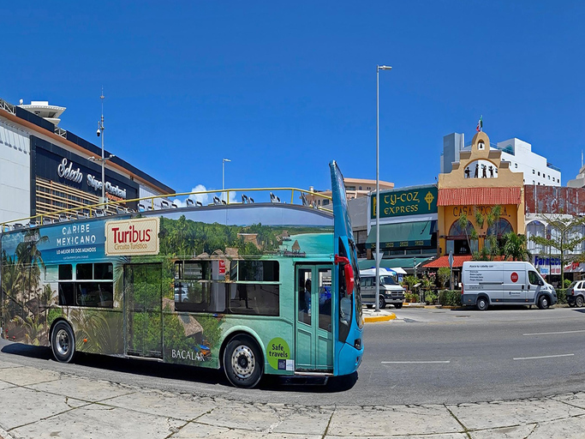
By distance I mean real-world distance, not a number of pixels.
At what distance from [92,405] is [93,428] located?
104cm

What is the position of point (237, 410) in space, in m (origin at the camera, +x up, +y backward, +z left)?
(-2.69, -7.57, 0.77)

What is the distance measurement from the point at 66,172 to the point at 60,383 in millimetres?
55662

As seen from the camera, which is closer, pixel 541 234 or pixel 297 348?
pixel 297 348

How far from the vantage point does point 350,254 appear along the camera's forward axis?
8.78 m

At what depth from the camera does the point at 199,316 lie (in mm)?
9493

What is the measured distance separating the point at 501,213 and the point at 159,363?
1454 inches

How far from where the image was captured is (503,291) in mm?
28060

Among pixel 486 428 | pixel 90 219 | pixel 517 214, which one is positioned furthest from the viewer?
pixel 517 214

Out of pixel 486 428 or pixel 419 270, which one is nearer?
pixel 486 428

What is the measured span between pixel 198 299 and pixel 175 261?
0.86m

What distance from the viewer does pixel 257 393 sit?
8.73 m

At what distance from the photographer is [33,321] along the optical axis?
12.4 m

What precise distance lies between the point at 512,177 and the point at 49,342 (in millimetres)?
39215

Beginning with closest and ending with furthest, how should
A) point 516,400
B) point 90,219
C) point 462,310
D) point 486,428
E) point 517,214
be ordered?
point 486,428 < point 516,400 < point 90,219 < point 462,310 < point 517,214

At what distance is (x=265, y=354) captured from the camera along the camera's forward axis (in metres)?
8.82

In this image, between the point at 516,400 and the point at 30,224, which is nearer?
the point at 516,400

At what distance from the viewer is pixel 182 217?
9.85 meters

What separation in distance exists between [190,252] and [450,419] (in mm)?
5132

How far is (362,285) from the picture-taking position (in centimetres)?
3091

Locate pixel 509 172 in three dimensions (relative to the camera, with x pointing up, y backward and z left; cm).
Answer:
(375, -4323, -1742)

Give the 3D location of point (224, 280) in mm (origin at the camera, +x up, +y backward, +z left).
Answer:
(-1058, -9269, 1169)

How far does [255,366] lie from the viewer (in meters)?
8.97
